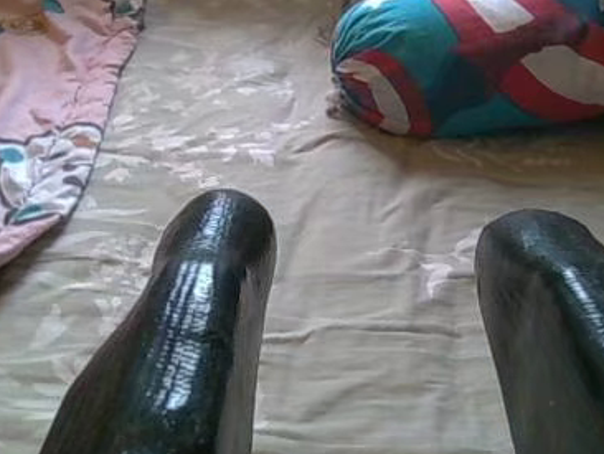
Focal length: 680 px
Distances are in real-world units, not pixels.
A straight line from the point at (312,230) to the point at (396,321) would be 15 cm long.
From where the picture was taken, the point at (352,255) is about 68 cm away.
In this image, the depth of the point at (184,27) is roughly 112 cm.
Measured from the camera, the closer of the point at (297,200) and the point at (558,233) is the point at (558,233).
